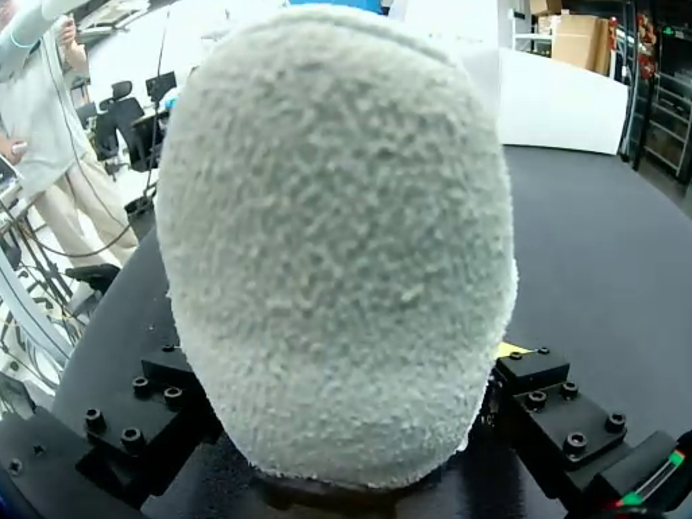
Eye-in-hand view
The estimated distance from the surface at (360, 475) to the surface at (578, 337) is 5 inches.
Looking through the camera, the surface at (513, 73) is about 11 inches away.
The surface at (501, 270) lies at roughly 2 inches from the camera.
